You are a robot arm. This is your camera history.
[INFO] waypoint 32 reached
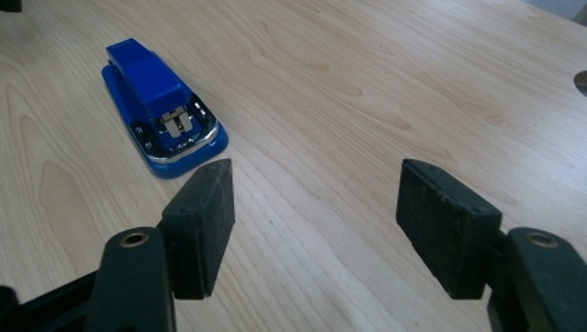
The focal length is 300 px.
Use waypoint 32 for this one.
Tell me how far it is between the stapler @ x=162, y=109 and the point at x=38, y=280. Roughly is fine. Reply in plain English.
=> The direct distance between the stapler @ x=162, y=109 and the point at x=38, y=280 works out to 12 centimetres.
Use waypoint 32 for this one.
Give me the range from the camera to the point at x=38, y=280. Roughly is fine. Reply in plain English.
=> The point at x=38, y=280 is at a depth of 17 centimetres.
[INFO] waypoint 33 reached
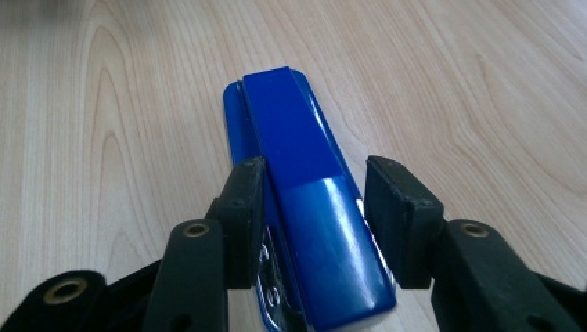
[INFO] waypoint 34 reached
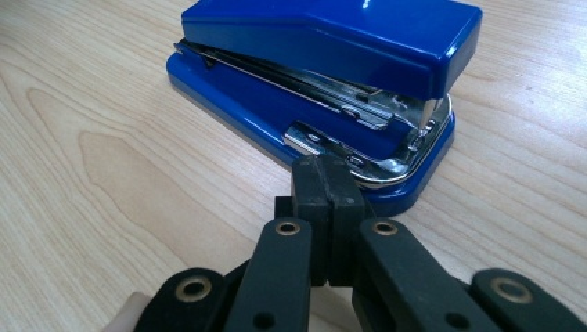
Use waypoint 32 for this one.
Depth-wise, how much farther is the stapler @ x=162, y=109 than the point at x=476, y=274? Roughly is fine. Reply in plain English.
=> Subtracting the depth of the point at x=476, y=274 from that of the stapler @ x=162, y=109 gives 10 centimetres.
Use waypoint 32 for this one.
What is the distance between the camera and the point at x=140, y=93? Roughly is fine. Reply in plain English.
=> In camera coordinates, the point at x=140, y=93 has a depth of 17 centimetres.
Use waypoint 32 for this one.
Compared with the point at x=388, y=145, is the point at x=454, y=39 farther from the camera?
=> Yep
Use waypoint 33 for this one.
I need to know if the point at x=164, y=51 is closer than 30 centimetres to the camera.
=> Yep
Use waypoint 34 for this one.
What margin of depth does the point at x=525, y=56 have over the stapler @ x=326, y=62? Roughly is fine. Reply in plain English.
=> Relative to the camera, the point at x=525, y=56 is deeper than the stapler @ x=326, y=62 by 6 centimetres.
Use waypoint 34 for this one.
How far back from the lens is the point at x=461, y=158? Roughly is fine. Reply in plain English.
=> Along the camera's viewing axis, the point at x=461, y=158 is 11 centimetres out.
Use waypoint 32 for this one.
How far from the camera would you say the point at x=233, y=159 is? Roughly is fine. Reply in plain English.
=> The scene depth at the point at x=233, y=159 is 21 centimetres.
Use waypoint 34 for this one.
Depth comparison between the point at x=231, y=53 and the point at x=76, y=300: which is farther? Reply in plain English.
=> Of the pair the point at x=231, y=53 and the point at x=76, y=300, the one farther out is the point at x=231, y=53.
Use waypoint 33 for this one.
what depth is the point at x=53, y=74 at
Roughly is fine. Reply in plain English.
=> The distance between the lens and the point at x=53, y=74 is 19 centimetres.
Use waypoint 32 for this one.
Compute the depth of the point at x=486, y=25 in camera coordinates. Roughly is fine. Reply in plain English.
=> From the lens, the point at x=486, y=25 is about 31 centimetres away.
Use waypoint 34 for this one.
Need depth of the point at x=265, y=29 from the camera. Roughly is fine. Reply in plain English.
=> From the lens, the point at x=265, y=29 is about 10 centimetres away.
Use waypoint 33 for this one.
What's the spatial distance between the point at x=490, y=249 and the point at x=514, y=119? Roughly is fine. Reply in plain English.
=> In the real scene, the point at x=490, y=249 and the point at x=514, y=119 are separated by 14 centimetres, point to point.
